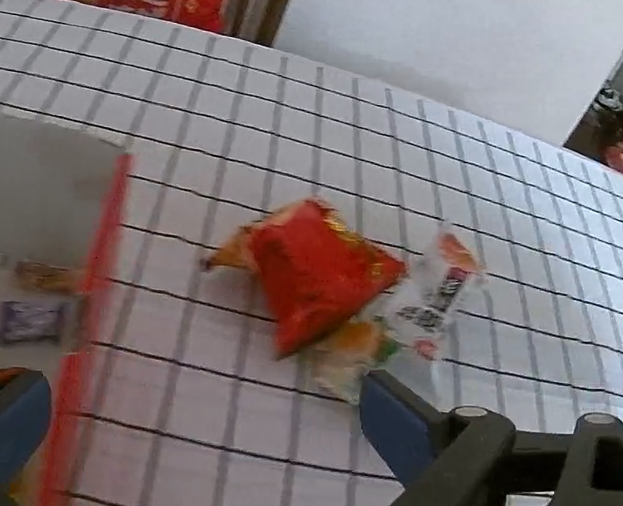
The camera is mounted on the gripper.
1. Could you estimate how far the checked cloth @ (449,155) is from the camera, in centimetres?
The range from the camera to the checked cloth @ (449,155) is 57.5cm.
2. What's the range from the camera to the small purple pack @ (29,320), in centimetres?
From where the picture was taken, the small purple pack @ (29,320) is about 31.4cm away.
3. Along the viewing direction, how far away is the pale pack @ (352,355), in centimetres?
Along the camera's viewing axis, the pale pack @ (352,355) is 34.5cm out.
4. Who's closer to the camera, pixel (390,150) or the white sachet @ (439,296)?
Between pixel (390,150) and the white sachet @ (439,296), the one more in the foreground is the white sachet @ (439,296).
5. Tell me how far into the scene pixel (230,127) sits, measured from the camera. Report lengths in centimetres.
The estimated depth of pixel (230,127) from the camera is 49.0cm.
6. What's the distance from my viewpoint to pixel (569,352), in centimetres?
Pixel (569,352) has a depth from the camera of 45.9cm.
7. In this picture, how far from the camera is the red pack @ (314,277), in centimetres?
The estimated depth of the red pack @ (314,277) from the camera is 34.6cm.
